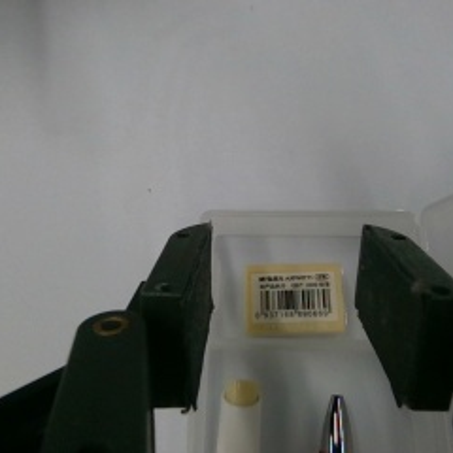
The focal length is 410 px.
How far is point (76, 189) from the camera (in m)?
0.167
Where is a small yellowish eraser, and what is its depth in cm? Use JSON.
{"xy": [293, 291], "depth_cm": 13.3}
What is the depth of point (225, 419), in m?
0.123
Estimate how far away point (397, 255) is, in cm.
8.3
